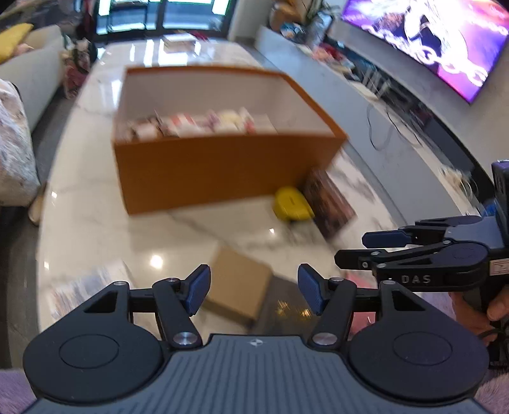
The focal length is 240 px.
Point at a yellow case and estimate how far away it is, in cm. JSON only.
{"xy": [292, 203], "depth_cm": 33.6}
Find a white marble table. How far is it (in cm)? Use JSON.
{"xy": [95, 223], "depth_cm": 25.5}
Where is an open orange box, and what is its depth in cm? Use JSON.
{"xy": [203, 172], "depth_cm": 26.2}
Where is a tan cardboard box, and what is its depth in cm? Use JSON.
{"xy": [238, 280], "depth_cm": 22.1}
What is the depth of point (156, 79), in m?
0.325
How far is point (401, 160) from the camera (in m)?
1.056
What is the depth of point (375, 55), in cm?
123.6
